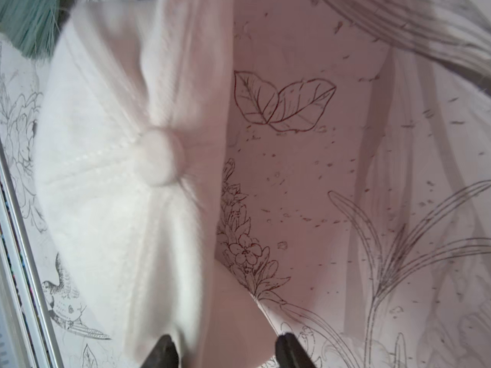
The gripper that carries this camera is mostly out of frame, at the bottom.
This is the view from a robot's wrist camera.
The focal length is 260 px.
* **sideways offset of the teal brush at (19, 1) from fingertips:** left 19.3 centimeters
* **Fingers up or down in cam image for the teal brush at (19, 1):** up
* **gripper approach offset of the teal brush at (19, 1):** 22.5 centimeters
